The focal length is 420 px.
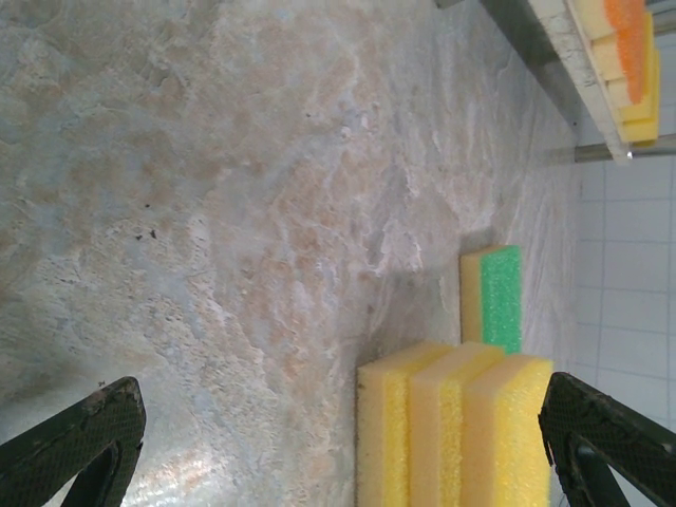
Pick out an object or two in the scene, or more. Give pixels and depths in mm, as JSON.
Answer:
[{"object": "loose yellow sponge", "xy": [455, 424], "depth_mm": 174}, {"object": "tabletop", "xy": [212, 160], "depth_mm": 131}, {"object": "green-faced sponge", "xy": [496, 296], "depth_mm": 283}]

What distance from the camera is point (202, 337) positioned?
13.0 cm

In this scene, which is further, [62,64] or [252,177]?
[252,177]

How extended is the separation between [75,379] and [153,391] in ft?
0.071

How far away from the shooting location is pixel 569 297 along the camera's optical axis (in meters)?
0.588

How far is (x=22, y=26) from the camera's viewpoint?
0.302ft

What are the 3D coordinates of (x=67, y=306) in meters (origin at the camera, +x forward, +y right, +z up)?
(0.100, -0.066, -0.013)

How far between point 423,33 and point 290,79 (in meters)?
0.118

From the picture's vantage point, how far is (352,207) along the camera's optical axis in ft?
0.615

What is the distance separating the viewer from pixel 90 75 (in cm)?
10.3

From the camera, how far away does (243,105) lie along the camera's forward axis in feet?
0.457

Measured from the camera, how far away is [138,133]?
0.370 ft

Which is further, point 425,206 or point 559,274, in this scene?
point 559,274

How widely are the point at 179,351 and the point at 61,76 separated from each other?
3.08 inches

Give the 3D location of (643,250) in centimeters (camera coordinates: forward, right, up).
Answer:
(65.2, 48.9, 0.7)

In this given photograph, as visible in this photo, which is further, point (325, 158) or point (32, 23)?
point (325, 158)

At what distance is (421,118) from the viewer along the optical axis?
235 mm

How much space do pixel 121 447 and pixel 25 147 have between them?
70mm
